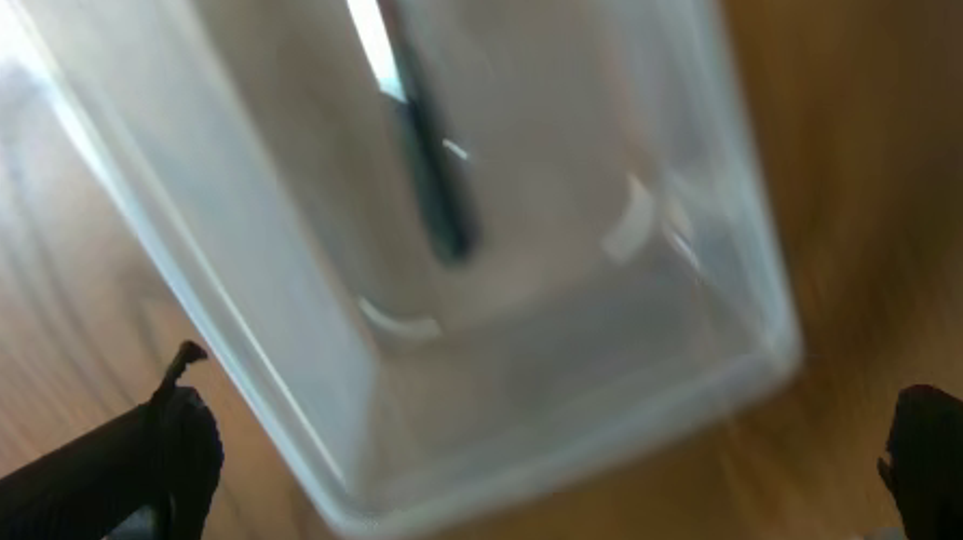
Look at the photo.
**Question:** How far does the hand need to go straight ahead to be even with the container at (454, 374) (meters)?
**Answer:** 0.212

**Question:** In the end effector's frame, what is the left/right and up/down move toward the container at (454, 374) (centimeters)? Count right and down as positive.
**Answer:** [-4.8, 16.3]

